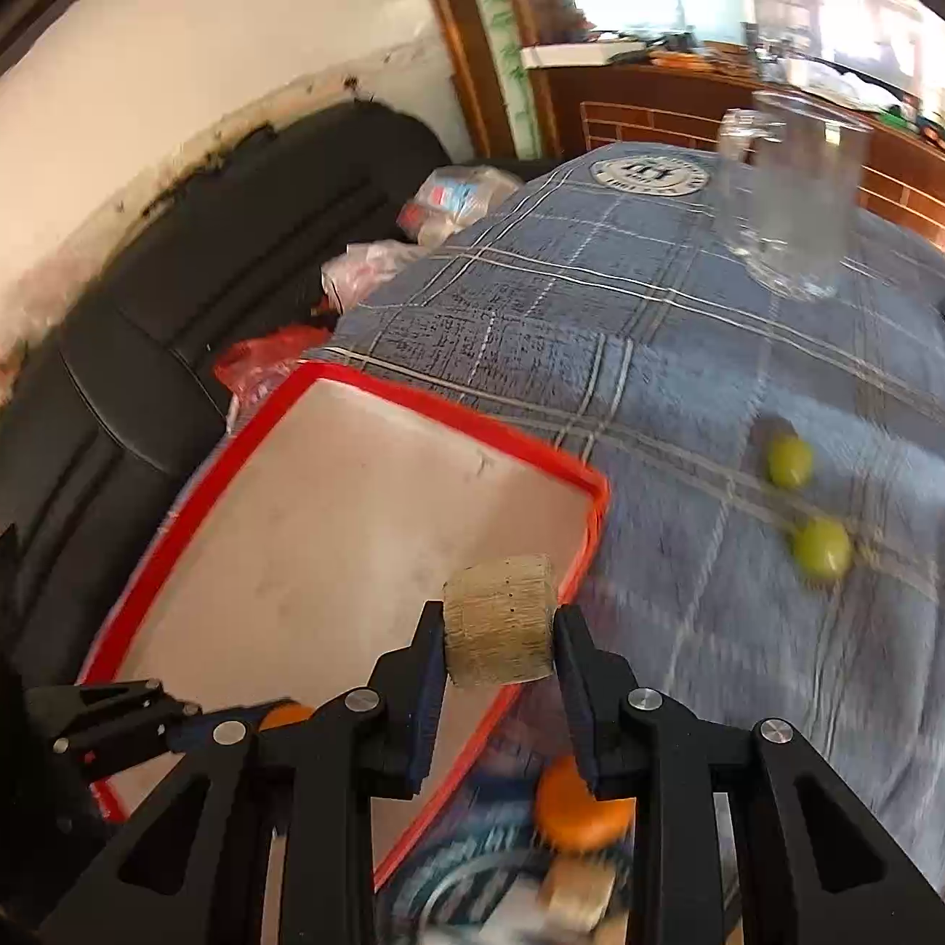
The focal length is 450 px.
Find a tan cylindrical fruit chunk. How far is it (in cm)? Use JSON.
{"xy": [500, 620], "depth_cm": 10.5}
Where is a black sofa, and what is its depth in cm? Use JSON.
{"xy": [161, 277], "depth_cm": 60.9}
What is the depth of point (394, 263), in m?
0.686
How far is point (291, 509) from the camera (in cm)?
23.2
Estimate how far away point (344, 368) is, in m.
0.239
